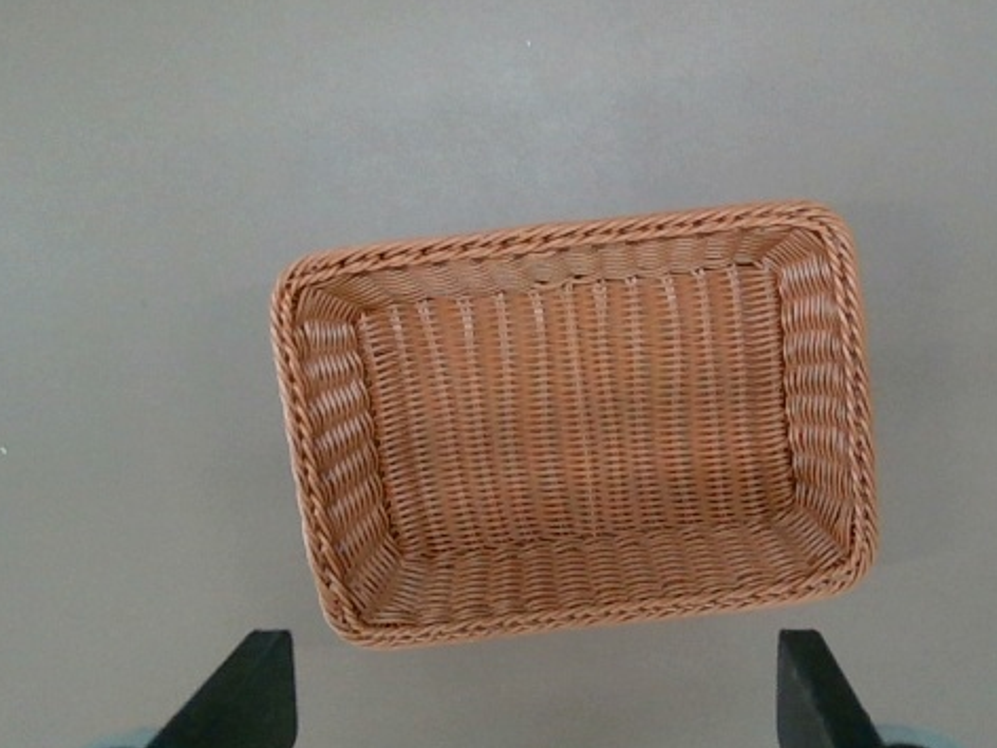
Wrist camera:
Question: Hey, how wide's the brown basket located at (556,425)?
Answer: 33.8 cm

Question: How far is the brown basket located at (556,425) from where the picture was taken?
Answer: 54.0 cm

